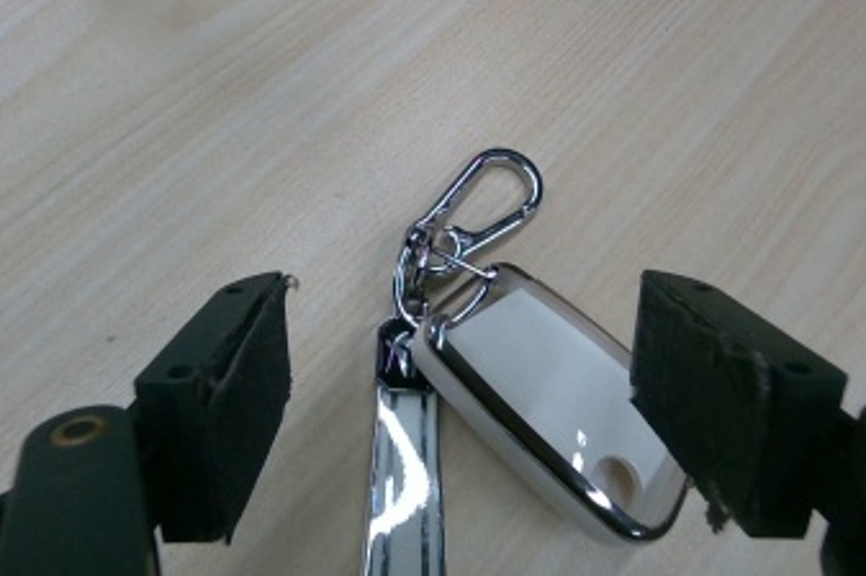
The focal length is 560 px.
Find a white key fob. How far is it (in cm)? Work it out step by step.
Location: (520, 361)
Edges: (454, 294), (674, 514)
Apparent span = sqrt((674 - 454)^2 + (514 - 294)^2) = 311 px
True span: about 6.6 cm
Depth = focal length * true span / apparent span = 560 * 6.6 / 311 = 11.9 cm
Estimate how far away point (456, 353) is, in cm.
12.0
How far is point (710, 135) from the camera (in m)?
0.17
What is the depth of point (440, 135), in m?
0.16
